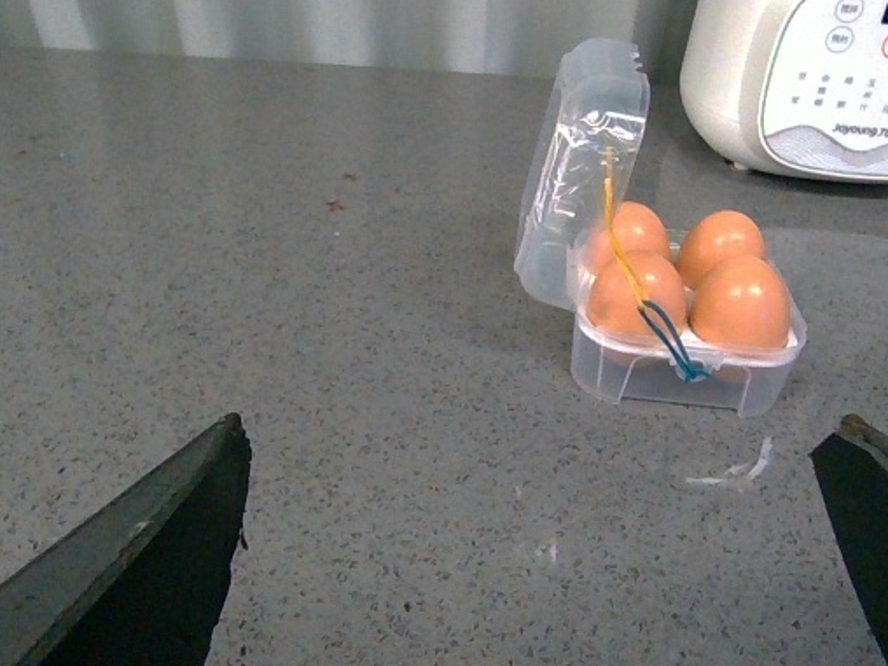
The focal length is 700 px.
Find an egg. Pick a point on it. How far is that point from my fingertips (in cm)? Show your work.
Where the fingertips would meet: pixel (531, 441), depth ≈ 10.2 cm
Egg: pixel (742, 301), depth ≈ 29.2 cm
Ahead = object depth - fingertip depth = 29.2 - 10.2 = 19.0 cm
Right of the fingertips ≈ 10.5 cm
Down from the fingertips ≈ -1.8 cm
Distance = √(ahead² + right² + down²) = √(19.0² + 10.5² + (-1.8)²) = 21.8 cm
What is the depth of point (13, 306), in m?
0.351
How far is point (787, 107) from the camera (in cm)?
48.4
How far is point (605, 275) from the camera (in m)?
0.305
